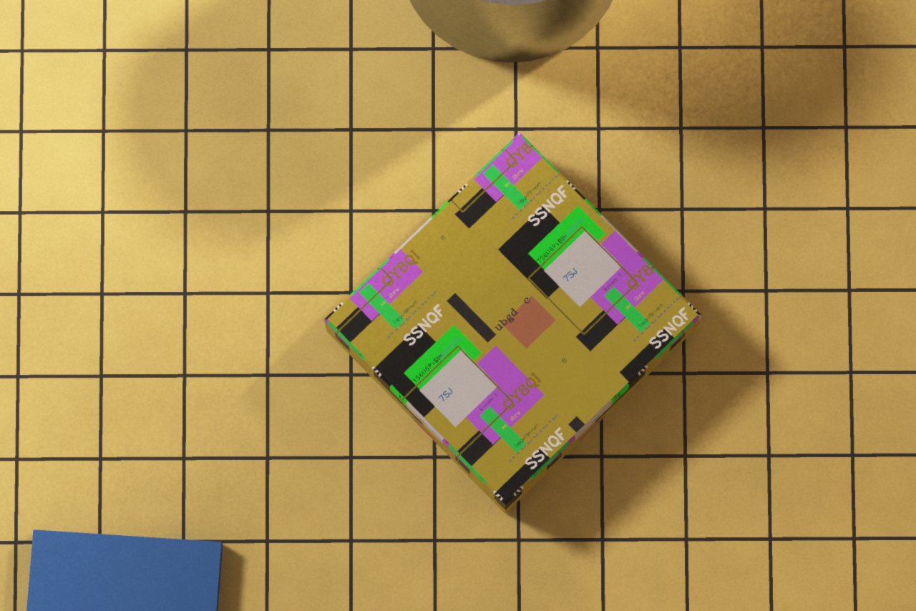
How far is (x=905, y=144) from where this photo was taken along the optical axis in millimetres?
1300

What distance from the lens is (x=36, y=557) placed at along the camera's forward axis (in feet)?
4.175

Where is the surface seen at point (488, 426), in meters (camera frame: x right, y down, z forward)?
(0.009, 0.038, 1.259)

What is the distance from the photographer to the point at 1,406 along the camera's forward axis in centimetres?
128.8

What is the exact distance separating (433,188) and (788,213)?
114 mm

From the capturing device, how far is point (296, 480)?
1284 mm

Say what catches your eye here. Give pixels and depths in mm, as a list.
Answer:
- box (512,322): 1264 mm

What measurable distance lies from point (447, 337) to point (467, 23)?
9.8cm

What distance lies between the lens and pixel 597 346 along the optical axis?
4.144ft

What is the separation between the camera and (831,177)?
51.12 inches

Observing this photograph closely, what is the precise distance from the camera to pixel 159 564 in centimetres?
127.2

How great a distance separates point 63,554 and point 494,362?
0.148 metres

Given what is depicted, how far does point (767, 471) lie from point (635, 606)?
0.060m

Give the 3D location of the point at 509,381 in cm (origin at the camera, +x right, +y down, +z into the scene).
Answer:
(1.6, 2.4, 126.2)

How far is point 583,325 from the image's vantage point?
4.148 feet
